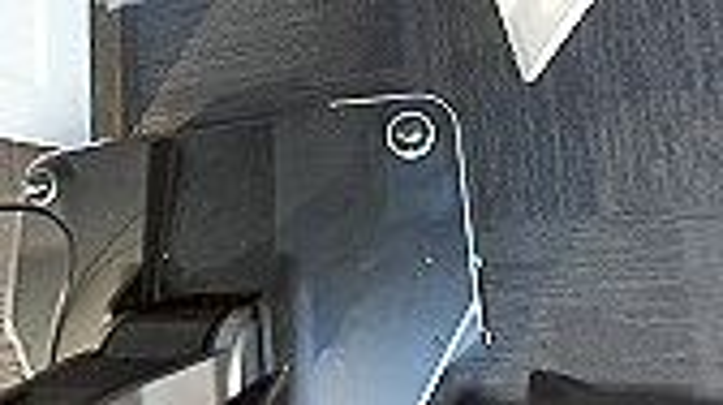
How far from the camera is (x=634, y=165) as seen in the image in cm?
64.1

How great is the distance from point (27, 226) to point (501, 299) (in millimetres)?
781

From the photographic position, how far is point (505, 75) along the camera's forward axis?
697 millimetres

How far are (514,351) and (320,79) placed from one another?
0.634 meters

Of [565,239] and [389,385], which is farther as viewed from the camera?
[565,239]

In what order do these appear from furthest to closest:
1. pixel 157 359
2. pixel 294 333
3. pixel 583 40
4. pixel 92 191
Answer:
pixel 583 40
pixel 92 191
pixel 294 333
pixel 157 359

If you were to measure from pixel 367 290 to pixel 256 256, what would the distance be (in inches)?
6.48

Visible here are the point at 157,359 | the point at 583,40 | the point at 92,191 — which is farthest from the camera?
the point at 583,40

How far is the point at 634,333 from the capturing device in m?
0.629

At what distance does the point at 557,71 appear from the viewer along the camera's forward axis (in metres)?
0.678

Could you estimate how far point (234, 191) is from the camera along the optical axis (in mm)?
540

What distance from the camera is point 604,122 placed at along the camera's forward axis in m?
0.654

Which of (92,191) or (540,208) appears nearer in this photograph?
(92,191)

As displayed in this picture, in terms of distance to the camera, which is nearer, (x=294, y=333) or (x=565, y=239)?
(x=294, y=333)

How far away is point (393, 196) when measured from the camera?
0.451 meters

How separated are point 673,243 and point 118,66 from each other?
1.174 meters

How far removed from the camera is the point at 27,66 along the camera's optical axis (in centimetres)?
68.4

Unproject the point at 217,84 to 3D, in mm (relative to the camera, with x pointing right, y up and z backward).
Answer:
(-292, 265, -817)

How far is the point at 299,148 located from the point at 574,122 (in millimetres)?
503

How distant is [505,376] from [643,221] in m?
0.356

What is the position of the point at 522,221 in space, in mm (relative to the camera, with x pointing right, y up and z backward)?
(309, -29, -676)

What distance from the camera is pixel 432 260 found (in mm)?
430

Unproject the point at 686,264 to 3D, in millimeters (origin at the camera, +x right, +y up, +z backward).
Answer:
(554, -97, -617)
